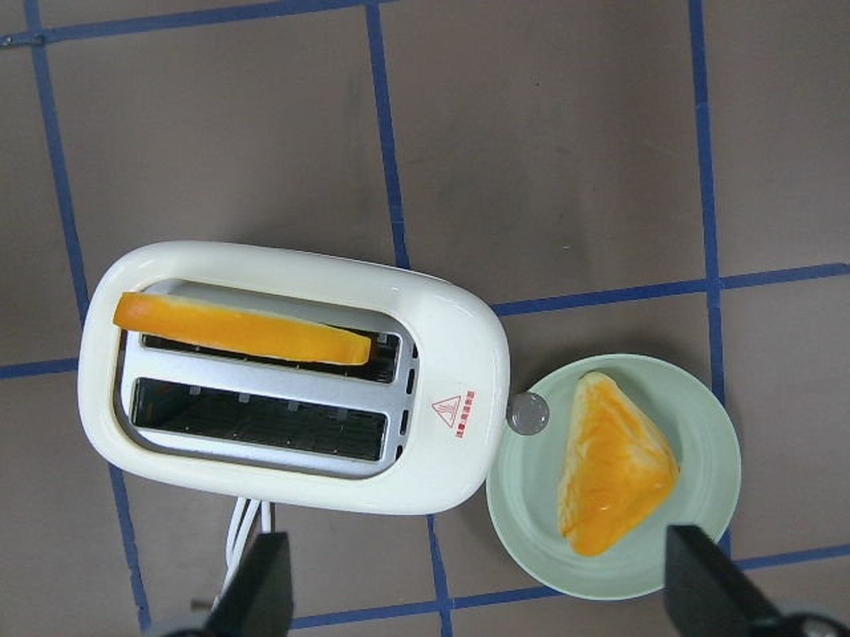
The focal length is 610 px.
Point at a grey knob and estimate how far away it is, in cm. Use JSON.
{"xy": [527, 416], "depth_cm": 34.3}
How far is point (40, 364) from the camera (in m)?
0.473
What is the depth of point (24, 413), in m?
0.478
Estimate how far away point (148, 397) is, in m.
0.332
